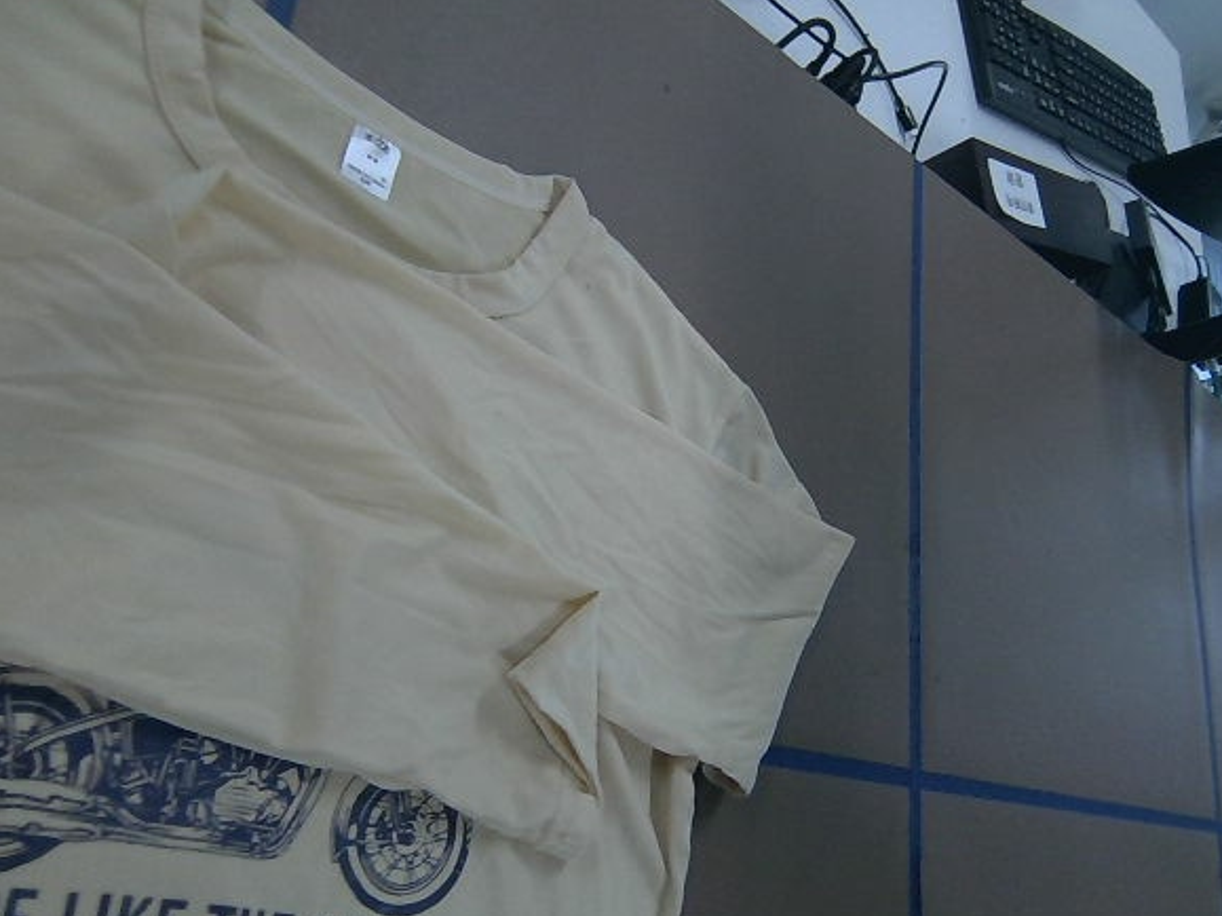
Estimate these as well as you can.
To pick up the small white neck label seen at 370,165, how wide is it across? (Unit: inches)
I'd put it at 0.8 in.
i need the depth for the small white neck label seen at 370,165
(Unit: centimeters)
Depth: 37.8 cm.
